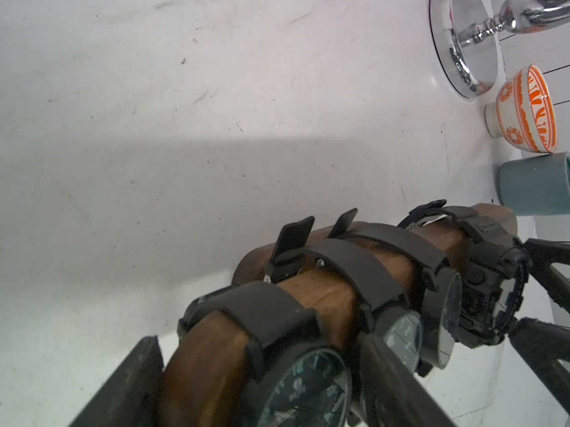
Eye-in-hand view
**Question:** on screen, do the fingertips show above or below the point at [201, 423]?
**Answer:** The fingertips appear above the point at [201, 423] in the image.

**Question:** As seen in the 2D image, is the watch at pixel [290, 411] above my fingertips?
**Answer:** No.

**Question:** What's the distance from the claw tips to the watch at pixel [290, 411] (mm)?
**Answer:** From the end effector fingertips to the watch at pixel [290, 411] it is 21 mm.

